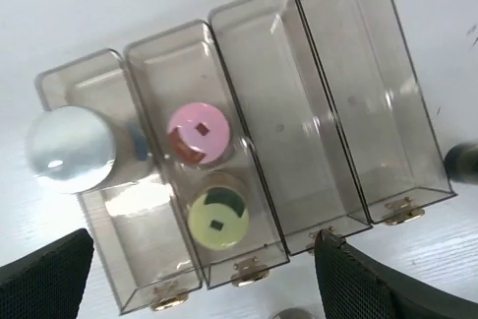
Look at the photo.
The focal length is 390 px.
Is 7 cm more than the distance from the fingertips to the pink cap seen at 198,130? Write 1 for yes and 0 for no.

0

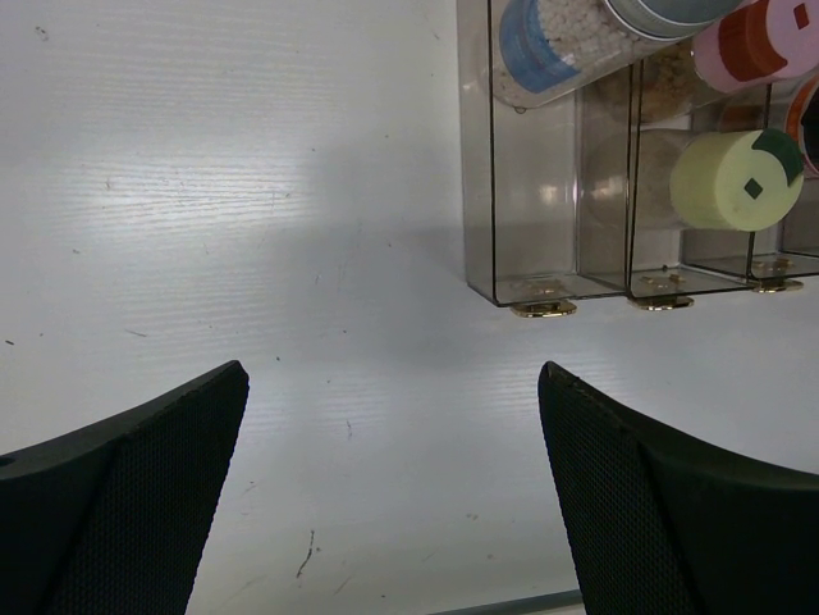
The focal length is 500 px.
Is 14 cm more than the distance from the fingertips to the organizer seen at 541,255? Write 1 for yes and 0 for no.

0

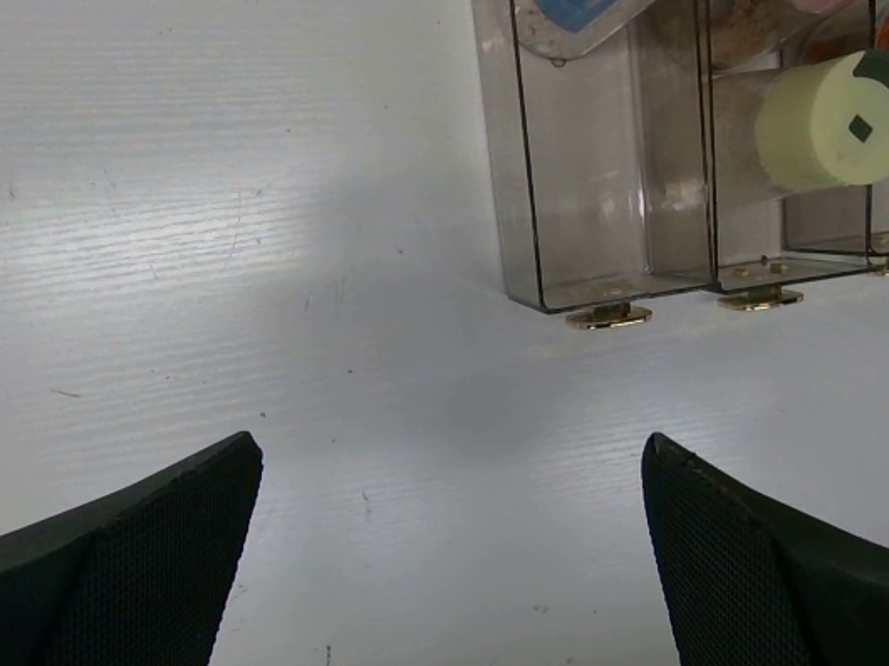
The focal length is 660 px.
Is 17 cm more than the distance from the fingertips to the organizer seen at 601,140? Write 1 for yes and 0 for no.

0

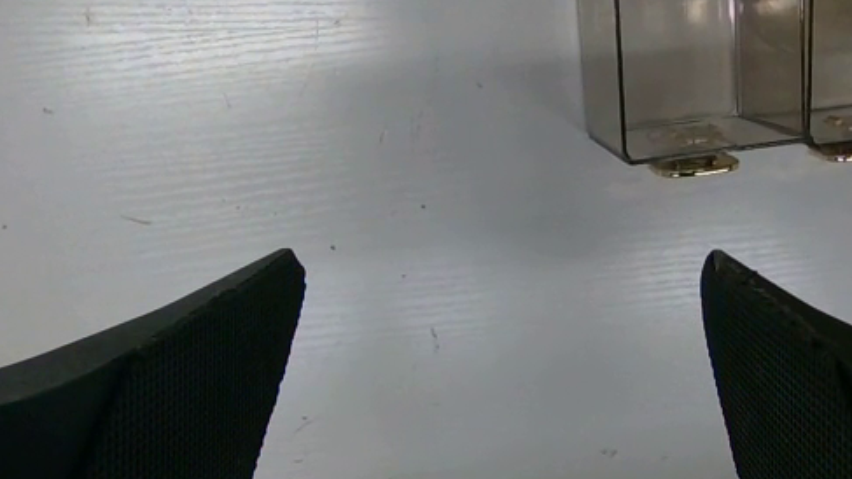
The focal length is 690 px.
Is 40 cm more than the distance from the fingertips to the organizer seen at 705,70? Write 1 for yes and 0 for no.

1

